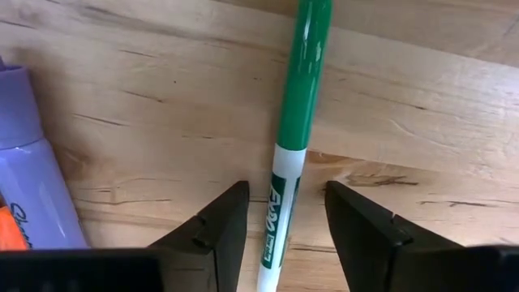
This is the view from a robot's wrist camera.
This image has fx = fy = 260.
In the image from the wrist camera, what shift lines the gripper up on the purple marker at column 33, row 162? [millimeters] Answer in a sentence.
It needs 89 millimetres to the left and 19 millimetres up.
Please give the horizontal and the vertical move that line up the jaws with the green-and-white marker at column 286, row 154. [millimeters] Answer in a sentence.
Adjust 4 millimetres to the left and 22 millimetres up.
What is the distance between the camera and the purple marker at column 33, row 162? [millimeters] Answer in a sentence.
I'd say 88 millimetres.
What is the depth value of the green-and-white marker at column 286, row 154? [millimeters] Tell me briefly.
About 89 millimetres.
